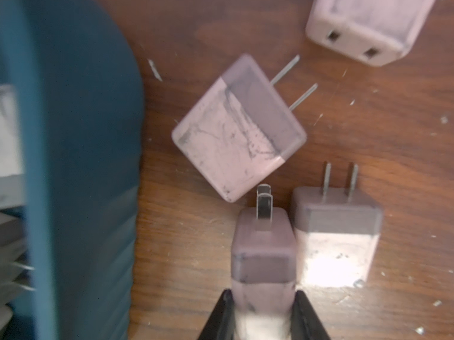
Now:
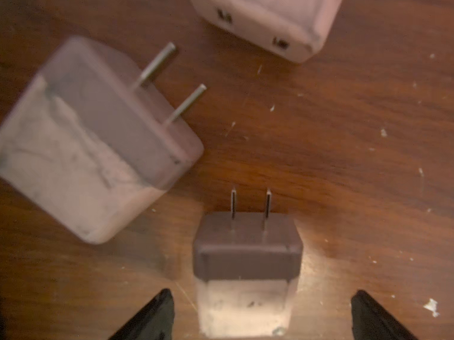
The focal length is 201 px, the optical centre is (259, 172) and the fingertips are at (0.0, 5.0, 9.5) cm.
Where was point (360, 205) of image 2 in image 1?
[422, 183]
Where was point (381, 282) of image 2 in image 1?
[439, 256]
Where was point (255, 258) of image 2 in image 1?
[347, 215]
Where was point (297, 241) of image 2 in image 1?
[378, 204]
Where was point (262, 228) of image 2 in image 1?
[347, 195]
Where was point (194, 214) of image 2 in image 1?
[283, 190]
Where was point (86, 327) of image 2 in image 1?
[187, 285]
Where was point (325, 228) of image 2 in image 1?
[390, 204]
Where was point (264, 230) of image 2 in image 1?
[348, 196]
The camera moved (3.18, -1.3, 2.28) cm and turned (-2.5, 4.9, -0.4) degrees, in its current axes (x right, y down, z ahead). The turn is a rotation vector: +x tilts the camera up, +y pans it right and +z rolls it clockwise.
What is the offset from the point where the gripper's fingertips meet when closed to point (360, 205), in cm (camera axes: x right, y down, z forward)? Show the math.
In image 1: (422, 183)
Lens distortion: small
Without the rotation = (422, 183) rotated by (2.5, -4.9, 0.4) degrees = (395, 175)
Parallax in x = 395 - 360 = 35 px
Pixels from centre = 395 - 259 = 136 px
Depth = (focal length · move right - pixels from centre · move ahead) / parallax = (201 · 3.18 - 136 · 2.28) / 35 = (639.18 - 310.08) / 35 = 329.1 / 35 = 9.4 cm
Right of the camera = (x - centre x) · depth / focal length = (360 - 259) · 9.4 / 201 = 4.7 cm
Down from the camera = (y - centre y) · depth / focal length = (205 - 172) · 9.4 / 201 = 1.5 cm
From the fingertips = (right, down, depth) - fingertips = (4.7, 1.5, 9.4) - (0.0, 5.0, 9.5) = (4.7, -3.5, -0.1) cm
If I closed now, would that point be between the fingertips? no
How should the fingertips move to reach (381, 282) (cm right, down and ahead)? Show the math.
In image 1: (439, 256)
Lens distortion: small
Without the rotation = (439, 256) rotated by (2.5, -4.9, 0.4) degrees = (407, 242)
Parallax in y = 242 - 282 = -40 px
Pixels from centre = 242 - 172 = 70 px
Depth = (focal length · move down - pixels from centre · move ahead) / parallax = (201 · (-1.3) - 70 · 2.28) / (-40) = (-261.3 - 159.6) / (-40) = -420.9 / (-40) = 10.5 cm
Right of the camera ≈ 6.4 cm
Down from the camera ≈ 5.4 cm
From the fingertips = (right, down, depth) - fingertips = (6.4, 5.4, 10.5) - (0.0, 5.0, 9.5) = (6.4, 0.4, 1.0) cm
If I closed now, would that point be between the fingertips? no
